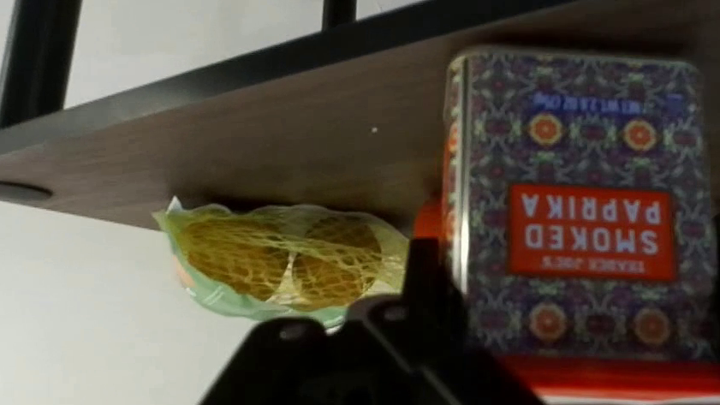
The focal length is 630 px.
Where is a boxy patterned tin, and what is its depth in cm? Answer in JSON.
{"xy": [577, 209], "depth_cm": 13.4}
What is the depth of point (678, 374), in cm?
12.4
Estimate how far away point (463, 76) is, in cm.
14.6
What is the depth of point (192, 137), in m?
0.229
